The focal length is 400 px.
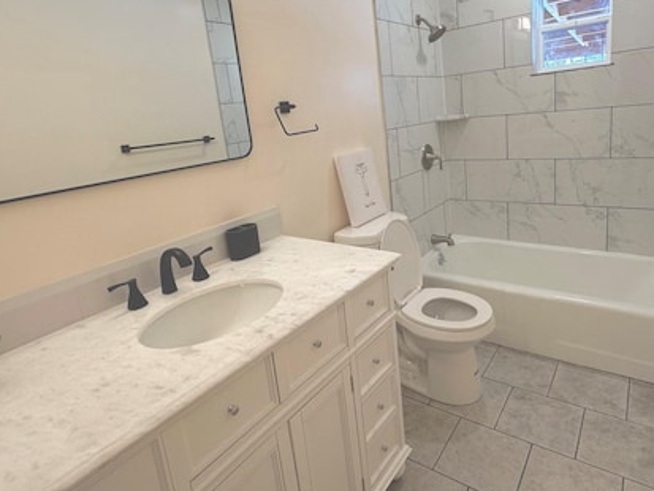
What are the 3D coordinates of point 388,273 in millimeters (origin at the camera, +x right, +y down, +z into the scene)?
(215, 84, 1360)

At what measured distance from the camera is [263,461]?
1.02 metres

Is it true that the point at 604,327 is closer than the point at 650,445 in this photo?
No

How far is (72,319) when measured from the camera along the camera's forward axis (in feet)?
3.77

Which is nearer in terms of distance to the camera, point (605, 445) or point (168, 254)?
point (168, 254)

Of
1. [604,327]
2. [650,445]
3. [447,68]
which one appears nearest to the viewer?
[650,445]

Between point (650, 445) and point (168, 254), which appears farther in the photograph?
point (650, 445)

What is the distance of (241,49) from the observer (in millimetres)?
1438

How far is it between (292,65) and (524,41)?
162 cm

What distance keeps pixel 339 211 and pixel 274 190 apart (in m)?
0.43

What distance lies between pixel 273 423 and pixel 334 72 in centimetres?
149

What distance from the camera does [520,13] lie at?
7.34 feet

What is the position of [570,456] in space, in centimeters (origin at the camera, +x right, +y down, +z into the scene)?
(97, 82, 162)

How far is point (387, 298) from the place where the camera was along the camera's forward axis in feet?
4.55

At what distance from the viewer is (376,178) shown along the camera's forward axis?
2.08 meters

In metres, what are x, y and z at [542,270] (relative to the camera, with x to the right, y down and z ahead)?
(1.48, 0.15, 2.66)

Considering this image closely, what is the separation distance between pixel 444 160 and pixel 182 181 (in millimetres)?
2037

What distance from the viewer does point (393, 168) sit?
89.7 inches

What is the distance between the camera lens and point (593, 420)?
1.77 meters

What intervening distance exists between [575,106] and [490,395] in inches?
68.4

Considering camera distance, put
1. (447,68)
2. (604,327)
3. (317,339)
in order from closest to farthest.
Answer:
1. (317,339)
2. (604,327)
3. (447,68)

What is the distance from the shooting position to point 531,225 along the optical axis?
266cm

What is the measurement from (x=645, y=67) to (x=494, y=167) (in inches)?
39.4
